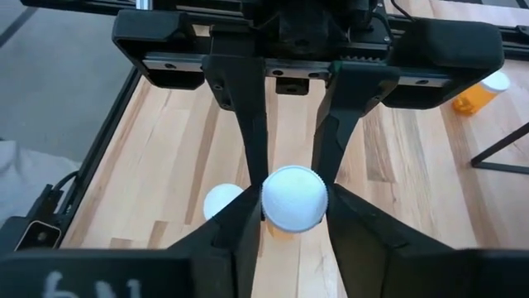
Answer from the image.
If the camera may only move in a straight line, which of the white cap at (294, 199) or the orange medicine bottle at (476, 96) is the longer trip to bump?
The orange medicine bottle
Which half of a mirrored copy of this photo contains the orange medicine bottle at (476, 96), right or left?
Left
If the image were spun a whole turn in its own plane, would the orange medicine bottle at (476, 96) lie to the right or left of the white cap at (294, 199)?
Right
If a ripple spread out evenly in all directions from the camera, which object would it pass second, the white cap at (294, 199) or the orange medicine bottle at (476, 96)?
The orange medicine bottle
